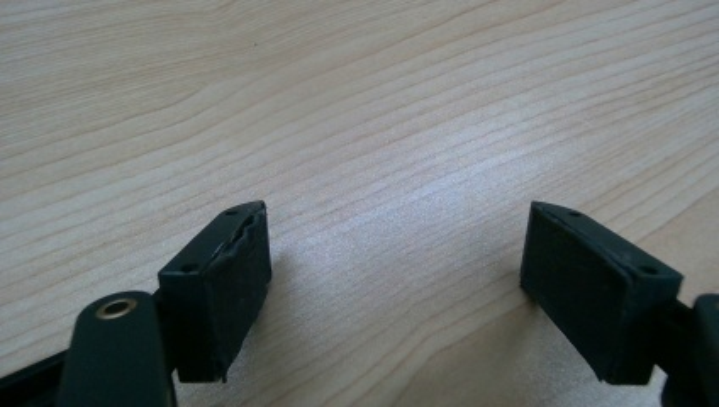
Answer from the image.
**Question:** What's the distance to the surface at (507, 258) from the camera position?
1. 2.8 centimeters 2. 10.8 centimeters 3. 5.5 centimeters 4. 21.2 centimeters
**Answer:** 2. 10.8 centimeters

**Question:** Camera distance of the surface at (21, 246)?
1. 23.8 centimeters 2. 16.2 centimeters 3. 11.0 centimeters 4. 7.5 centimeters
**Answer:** 3. 11.0 centimeters

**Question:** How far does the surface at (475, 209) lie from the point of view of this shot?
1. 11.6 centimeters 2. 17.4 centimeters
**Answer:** 1. 11.6 centimeters

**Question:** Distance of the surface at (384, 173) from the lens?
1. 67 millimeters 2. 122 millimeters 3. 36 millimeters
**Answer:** 2. 122 millimeters

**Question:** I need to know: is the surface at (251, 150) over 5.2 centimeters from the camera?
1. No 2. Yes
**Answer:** 2. Yes

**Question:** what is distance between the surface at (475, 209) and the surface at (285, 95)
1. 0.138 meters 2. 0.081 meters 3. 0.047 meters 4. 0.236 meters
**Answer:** 2. 0.081 meters

